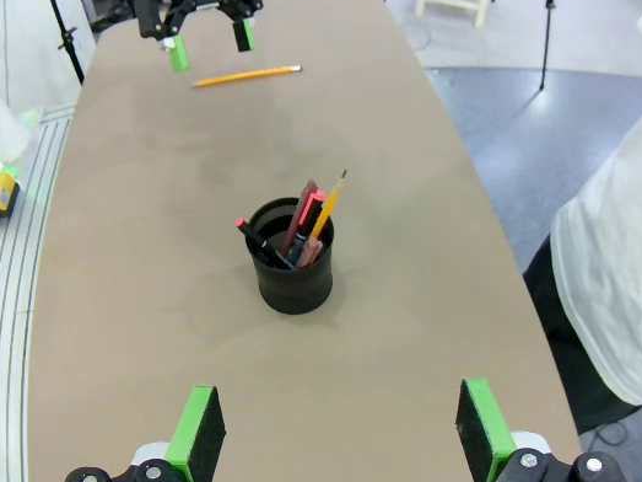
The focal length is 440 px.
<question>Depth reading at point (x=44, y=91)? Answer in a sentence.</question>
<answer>As far as I can tell, point (x=44, y=91) is 1.68 meters from the camera.</answer>
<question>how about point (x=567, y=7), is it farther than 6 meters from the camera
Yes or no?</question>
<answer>no</answer>
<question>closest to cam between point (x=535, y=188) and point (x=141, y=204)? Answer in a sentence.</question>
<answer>Of point (x=141, y=204) and point (x=535, y=188), the one nearer the lens is point (x=141, y=204).</answer>
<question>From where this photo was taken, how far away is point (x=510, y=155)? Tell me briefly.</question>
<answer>Measured from the camera, point (x=510, y=155) is 1.91 meters away.</answer>
